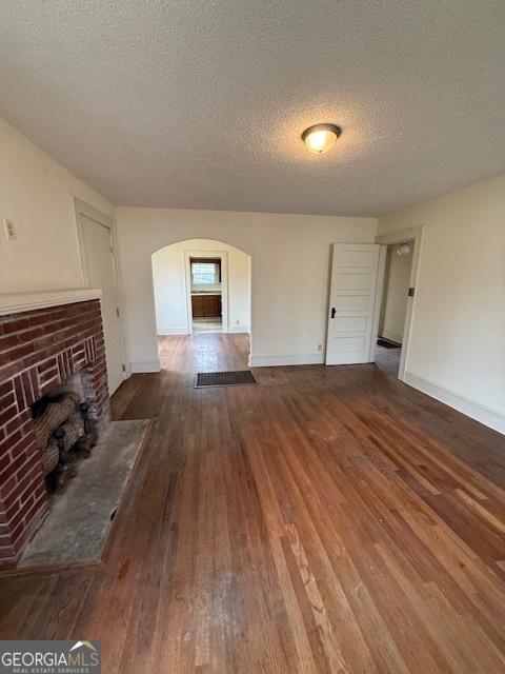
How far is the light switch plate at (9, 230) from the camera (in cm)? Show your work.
Edge pixels: (7, 218), (10, 240)
Actual span ~ 14.4 cm
Span in the image = sqrt((10 - 7)**2 + (240 - 218)**2) = 22 px
Focal length ~ 270 px
Distance from the camera = focal length * actual span / span in the image = 270 * 14.4 / 22 = 176.7 cm
